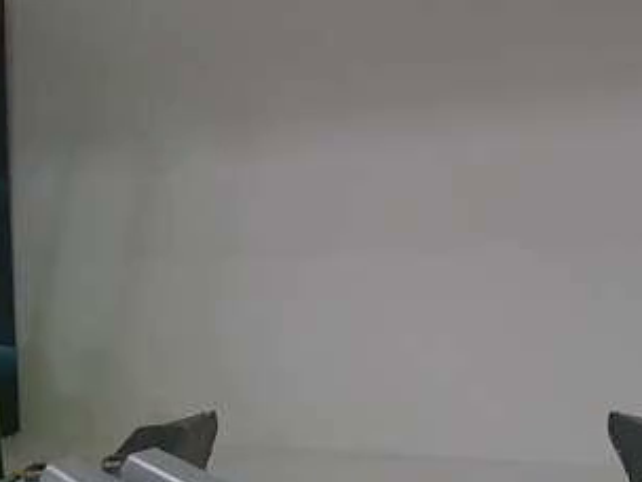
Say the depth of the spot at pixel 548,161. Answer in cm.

Close to 35.2 cm.

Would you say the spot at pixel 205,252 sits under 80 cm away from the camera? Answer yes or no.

yes

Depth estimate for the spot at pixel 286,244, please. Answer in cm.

Approximately 41.4 cm.

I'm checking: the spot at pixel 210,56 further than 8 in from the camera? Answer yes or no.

yes

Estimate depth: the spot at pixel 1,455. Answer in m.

0.391 m, roughly.

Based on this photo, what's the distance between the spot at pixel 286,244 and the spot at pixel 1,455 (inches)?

Looks like 6.5 in.

